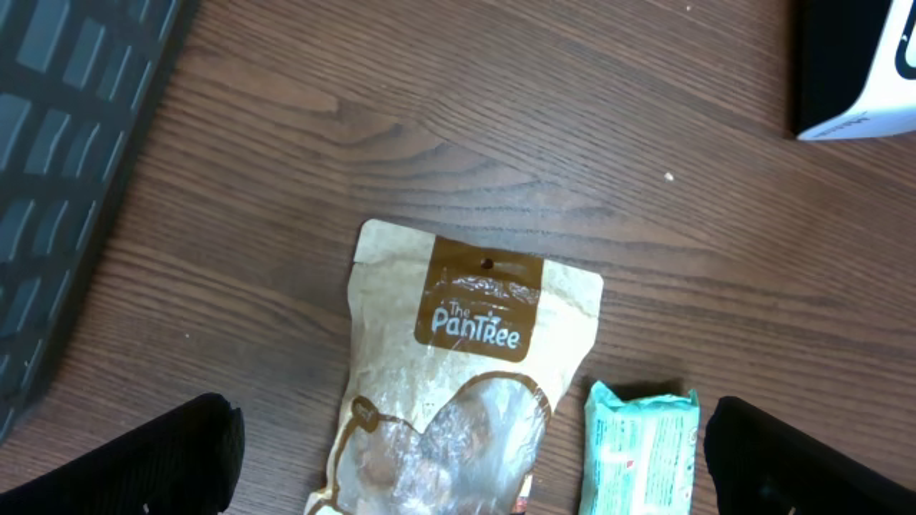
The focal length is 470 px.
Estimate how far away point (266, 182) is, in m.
0.278
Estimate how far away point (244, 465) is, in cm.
28.8
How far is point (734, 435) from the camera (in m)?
0.084
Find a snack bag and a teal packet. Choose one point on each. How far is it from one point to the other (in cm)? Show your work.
Snack bag: at (475, 316), depth ≈ 26.9 cm
Teal packet: at (640, 431), depth ≈ 28.8 cm
Offset across the image ≈ 12.7 cm
Depth offset = 28.8 - 26.9 = 1.9 cm
Distance = sqrt(offset across the image^2 + depth offset^2) = sqrt(12.7^2 + 1.9^2) = 12.8 cm
